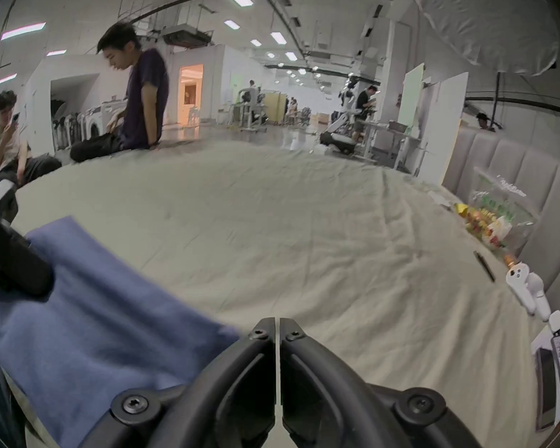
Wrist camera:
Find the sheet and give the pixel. 308,237
